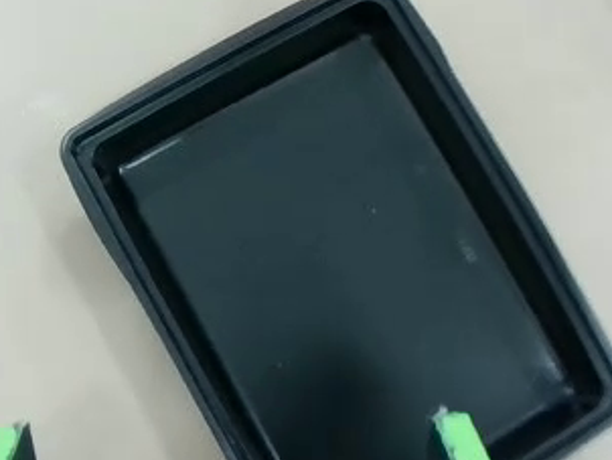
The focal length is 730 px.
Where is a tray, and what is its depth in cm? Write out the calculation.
Position in the image: (341, 262)
Edge pixels: (180, 368), (517, 186)
Size in the image = √((517 - 180)² + (368 - 186)²) = 383 px
Actual size ≈ 13.5 cm
Depth = focal length × actual size / size in the image = 730 × 13.5 / 383 = 25.7 cm
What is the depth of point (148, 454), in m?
0.269
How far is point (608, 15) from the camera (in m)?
0.283
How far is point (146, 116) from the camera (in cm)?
26.3
